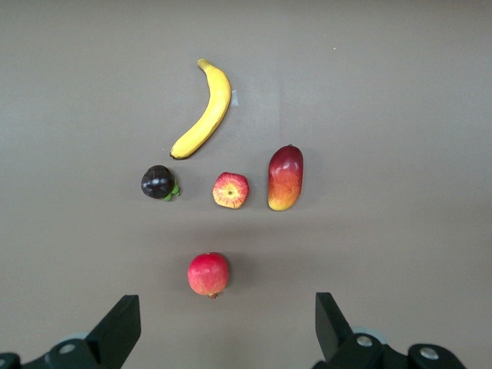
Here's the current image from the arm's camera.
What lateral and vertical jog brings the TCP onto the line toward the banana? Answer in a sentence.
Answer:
The alignment correction needed for the banana in the gripper frame is 75 millimeters left and 134 millimeters up.
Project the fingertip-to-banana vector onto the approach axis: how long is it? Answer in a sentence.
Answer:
Moving straight along its axis, the tool tip reaches the level of the banana after 401 millimeters.
